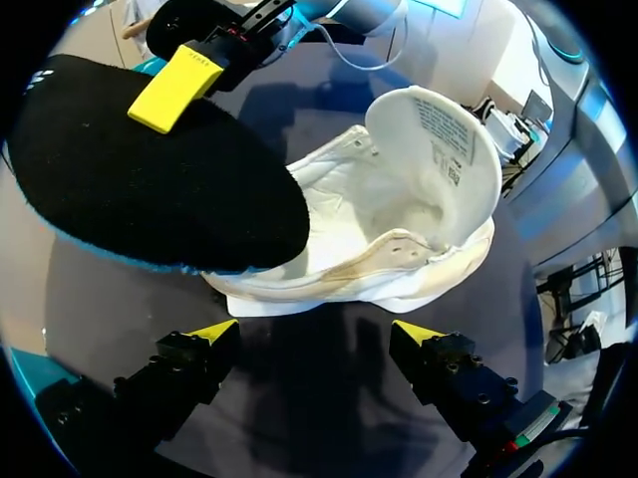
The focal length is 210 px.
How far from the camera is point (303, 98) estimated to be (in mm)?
329

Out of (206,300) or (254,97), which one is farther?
(254,97)

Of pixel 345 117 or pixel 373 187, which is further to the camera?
pixel 345 117

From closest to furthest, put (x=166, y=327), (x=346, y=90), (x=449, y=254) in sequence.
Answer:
(x=449, y=254)
(x=166, y=327)
(x=346, y=90)

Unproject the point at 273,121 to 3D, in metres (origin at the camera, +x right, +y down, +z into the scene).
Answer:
(-0.069, -0.195, 0.292)

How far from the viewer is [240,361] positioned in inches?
6.34

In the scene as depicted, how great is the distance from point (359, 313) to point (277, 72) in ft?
1.818

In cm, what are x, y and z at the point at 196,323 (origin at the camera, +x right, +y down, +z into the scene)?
(-11.7, 7.7, 17.1)

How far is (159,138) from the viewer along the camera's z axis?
0.175 feet

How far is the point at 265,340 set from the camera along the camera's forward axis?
0.172m

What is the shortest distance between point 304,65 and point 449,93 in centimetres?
235.3

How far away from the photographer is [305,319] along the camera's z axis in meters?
0.181

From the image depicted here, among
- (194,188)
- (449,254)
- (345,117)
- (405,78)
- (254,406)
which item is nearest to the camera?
(194,188)

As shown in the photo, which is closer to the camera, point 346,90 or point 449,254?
point 449,254

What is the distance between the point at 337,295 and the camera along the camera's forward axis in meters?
0.115

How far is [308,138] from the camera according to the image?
0.275 m

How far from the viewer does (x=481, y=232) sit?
0.152m

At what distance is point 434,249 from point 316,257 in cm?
10.0

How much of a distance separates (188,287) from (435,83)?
2.647m

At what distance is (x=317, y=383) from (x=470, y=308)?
0.608 feet

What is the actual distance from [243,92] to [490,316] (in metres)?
0.576

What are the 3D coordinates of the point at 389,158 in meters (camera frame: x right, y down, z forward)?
(0.045, -0.053, 0.117)

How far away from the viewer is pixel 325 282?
10.5cm
